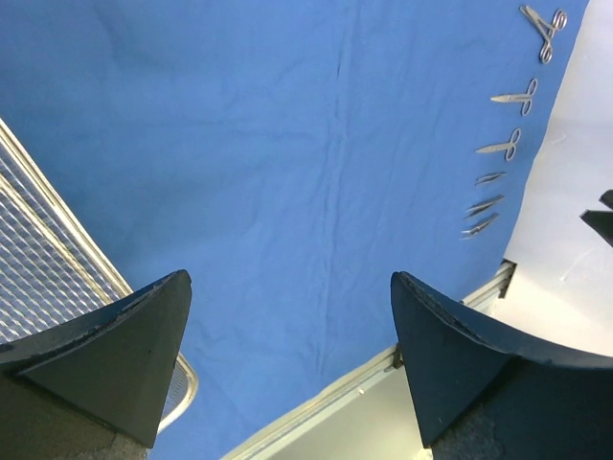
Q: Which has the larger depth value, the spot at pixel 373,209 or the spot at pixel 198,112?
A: the spot at pixel 373,209
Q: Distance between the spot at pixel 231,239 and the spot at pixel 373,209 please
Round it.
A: 7 inches
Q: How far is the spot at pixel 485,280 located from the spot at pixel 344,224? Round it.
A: 20 inches
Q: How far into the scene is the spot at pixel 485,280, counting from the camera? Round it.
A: 31 inches
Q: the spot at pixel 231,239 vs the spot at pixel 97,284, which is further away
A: the spot at pixel 231,239
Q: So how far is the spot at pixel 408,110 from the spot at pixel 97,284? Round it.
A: 14 inches
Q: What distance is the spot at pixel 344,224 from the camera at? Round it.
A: 16 inches
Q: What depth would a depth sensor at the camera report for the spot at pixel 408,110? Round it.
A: 16 inches
